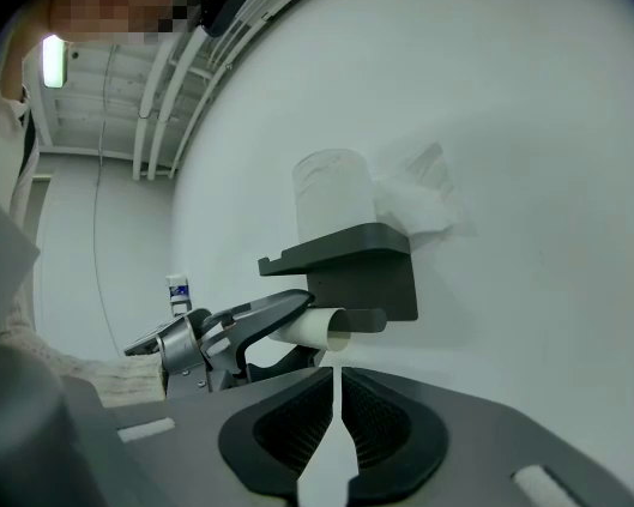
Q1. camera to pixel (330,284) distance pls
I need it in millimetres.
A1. I'd say 260 mm.

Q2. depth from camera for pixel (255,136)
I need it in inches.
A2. Maybe 18.1 in.

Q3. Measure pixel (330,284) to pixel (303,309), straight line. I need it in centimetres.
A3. They're about 10.1 cm apart.

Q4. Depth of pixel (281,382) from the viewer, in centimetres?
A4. Somewhere near 7.8 cm.

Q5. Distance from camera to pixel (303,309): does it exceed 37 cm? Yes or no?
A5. no

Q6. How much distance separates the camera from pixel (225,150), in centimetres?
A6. It's roughly 62.5 cm from the lens.

